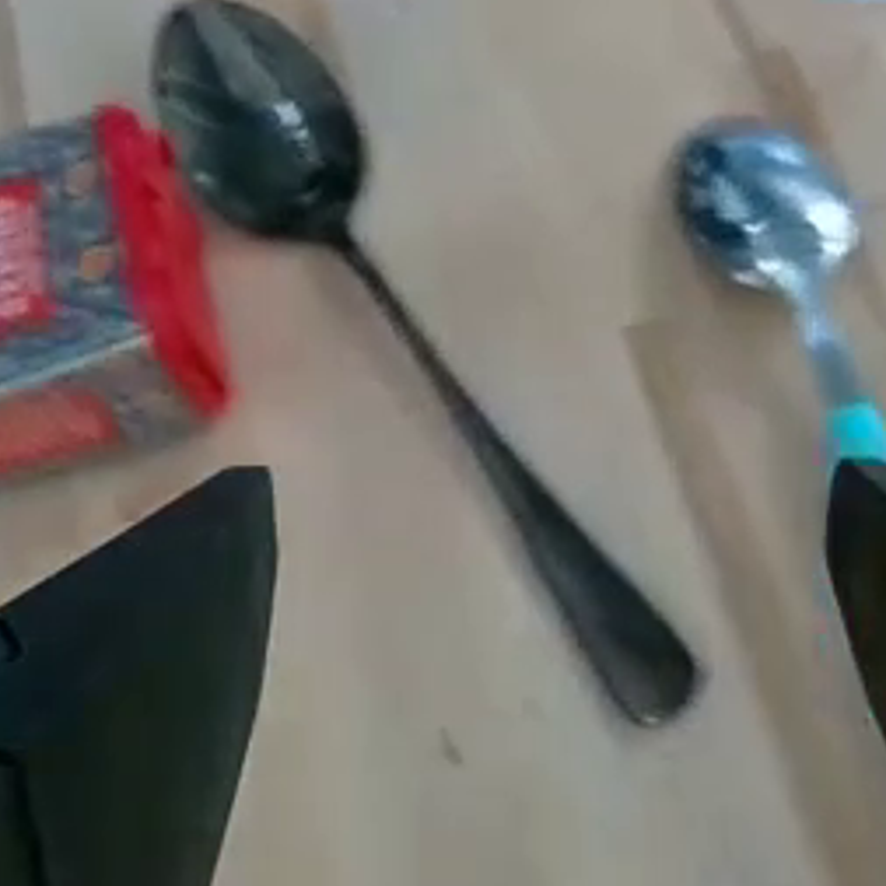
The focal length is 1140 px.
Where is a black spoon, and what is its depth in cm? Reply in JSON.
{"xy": [253, 106], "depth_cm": 27.2}
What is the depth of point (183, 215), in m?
0.27
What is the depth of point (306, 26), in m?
0.31
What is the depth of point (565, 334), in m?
0.27
